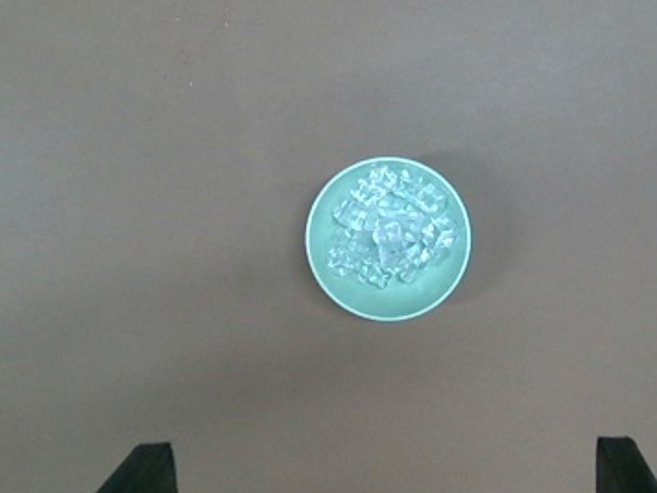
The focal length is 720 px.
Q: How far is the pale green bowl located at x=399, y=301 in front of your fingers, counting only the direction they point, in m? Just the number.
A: 0.433
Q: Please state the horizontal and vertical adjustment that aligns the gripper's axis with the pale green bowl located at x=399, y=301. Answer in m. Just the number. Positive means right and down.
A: -0.014, 0.082
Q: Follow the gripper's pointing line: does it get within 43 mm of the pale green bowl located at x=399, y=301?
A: no
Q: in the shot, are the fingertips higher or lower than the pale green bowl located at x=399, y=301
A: lower
